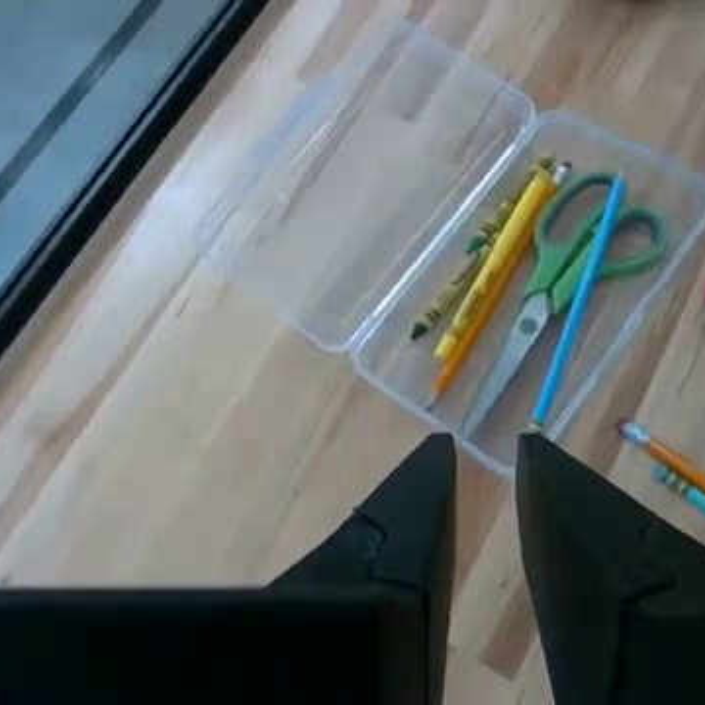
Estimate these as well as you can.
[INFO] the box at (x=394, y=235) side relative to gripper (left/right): left
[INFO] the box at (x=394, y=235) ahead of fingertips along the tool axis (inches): 13.2
